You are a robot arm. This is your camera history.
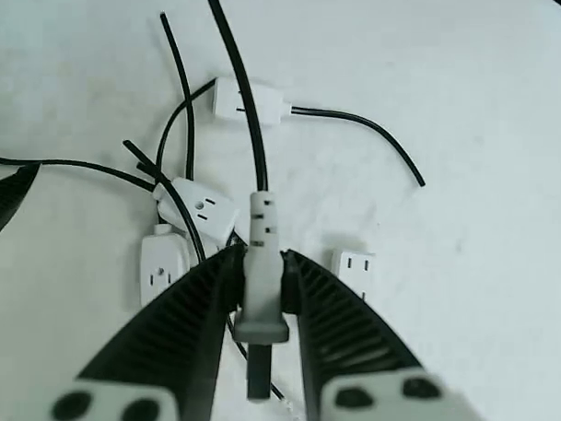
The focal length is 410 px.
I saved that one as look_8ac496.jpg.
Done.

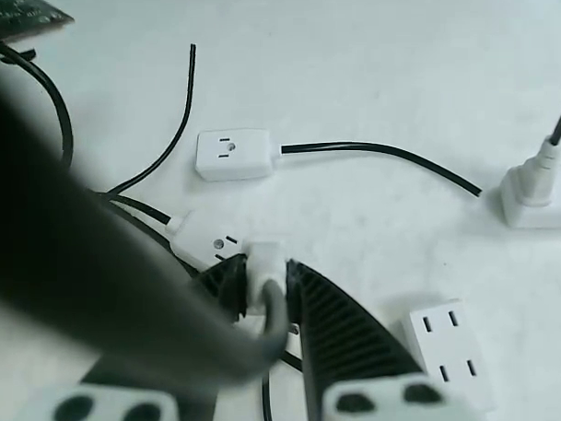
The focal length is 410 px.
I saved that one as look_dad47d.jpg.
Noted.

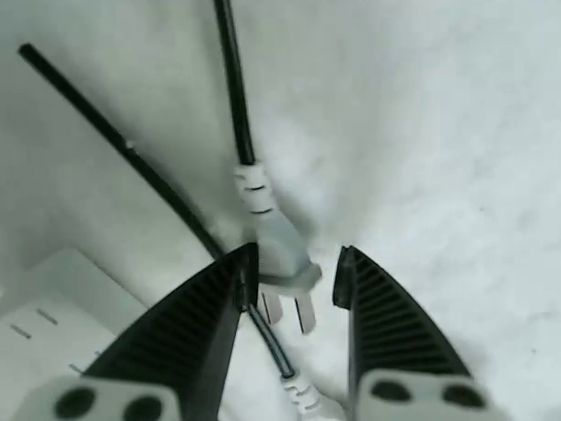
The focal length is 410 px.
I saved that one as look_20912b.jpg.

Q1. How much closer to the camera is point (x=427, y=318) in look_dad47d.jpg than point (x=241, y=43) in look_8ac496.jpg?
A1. 13.4 cm

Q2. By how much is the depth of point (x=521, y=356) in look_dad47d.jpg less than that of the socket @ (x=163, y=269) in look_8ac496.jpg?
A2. 9.9 cm

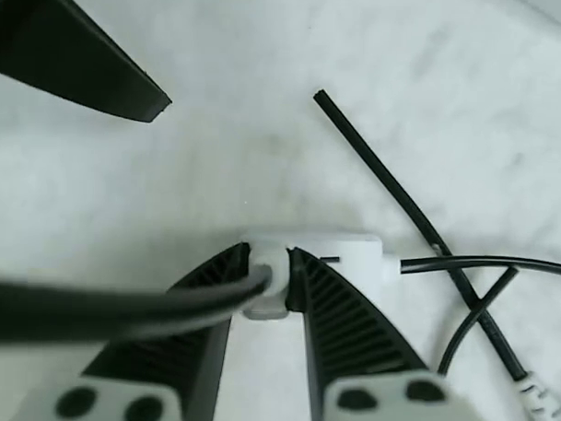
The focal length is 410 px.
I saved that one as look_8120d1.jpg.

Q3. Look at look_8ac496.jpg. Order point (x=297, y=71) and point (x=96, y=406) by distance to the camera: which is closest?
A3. point (x=96, y=406)

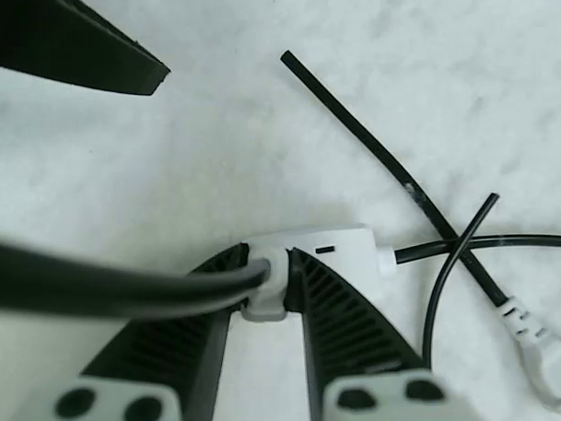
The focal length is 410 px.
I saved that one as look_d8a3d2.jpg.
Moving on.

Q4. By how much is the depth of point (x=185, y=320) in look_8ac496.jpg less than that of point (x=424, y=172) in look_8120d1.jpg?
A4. 6.2 cm

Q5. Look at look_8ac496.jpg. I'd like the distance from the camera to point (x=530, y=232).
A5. 32.9 cm

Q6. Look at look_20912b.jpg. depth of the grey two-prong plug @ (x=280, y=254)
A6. 12.3 cm

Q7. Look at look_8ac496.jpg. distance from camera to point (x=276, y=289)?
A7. 12.4 cm

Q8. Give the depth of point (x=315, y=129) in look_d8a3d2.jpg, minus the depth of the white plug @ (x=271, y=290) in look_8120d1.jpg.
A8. 4.8 cm

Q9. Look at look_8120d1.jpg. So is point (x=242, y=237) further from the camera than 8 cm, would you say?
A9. yes

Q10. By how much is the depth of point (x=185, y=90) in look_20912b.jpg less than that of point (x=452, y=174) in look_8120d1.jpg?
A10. 5.5 cm

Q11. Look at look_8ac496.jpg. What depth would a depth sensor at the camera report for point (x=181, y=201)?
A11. 27.6 cm

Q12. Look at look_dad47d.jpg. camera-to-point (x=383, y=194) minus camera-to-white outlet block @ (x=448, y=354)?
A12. 6.8 cm

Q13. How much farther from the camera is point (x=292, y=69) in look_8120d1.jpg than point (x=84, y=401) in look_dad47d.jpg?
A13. 9.2 cm

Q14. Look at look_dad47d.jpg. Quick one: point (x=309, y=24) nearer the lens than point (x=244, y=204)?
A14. no

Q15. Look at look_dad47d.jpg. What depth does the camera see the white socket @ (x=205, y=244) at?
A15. 25.6 cm

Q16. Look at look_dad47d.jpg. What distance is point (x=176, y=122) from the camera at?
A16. 32.2 cm

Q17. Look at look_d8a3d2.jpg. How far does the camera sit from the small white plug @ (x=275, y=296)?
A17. 12.7 cm

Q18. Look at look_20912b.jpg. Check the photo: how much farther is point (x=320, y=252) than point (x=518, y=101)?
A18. 2.8 cm

